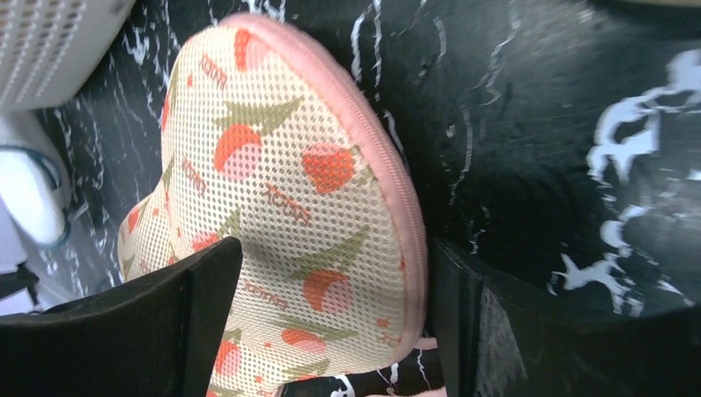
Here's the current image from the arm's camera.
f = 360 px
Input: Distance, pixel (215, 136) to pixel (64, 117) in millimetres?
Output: 318 mm
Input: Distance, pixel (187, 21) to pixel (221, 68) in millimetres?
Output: 100 mm
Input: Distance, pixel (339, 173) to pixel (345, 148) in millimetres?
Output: 9 mm
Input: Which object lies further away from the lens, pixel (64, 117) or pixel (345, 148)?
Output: pixel (64, 117)
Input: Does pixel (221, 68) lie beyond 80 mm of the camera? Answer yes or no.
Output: yes
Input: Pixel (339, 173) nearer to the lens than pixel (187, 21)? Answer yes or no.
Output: yes
